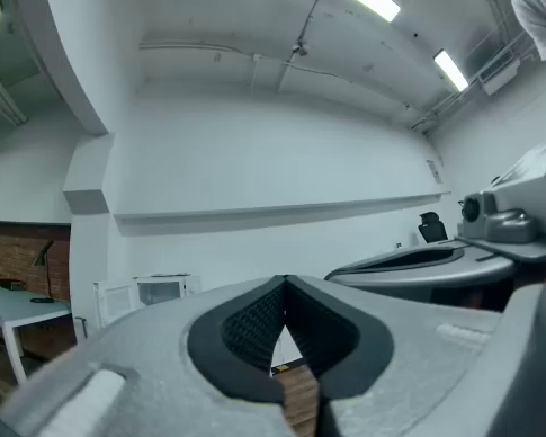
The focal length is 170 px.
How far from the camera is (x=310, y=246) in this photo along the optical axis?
5.439ft

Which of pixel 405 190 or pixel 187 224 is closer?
pixel 187 224

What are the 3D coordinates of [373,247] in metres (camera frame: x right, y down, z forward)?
(1.205, 0.378, 1.867)

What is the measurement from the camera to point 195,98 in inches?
60.16

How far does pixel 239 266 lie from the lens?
144.4cm

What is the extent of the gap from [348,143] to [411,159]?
1.66 metres

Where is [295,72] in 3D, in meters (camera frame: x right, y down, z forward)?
(0.256, -1.861, 1.687)

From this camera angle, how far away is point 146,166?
125.1 centimetres

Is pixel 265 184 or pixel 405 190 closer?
pixel 265 184

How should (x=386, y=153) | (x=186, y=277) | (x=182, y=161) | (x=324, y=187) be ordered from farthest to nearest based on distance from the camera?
1. (x=386, y=153)
2. (x=324, y=187)
3. (x=182, y=161)
4. (x=186, y=277)

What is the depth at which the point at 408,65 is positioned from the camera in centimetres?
154.5

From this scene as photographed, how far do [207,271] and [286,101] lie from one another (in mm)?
2138

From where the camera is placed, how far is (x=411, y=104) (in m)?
2.33

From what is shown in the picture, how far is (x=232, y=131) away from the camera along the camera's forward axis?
1.56m

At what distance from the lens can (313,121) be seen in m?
1.93

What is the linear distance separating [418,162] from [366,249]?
235.9 cm

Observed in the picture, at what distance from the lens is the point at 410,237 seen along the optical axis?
2108 millimetres

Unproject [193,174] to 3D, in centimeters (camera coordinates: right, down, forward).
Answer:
(-68.7, -36.4, 135.7)

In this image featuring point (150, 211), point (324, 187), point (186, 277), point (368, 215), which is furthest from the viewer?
point (368, 215)

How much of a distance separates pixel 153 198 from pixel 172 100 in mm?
1130

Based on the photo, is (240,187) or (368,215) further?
(368,215)

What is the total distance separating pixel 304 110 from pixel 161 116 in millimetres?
1705

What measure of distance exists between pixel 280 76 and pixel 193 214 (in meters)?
1.95
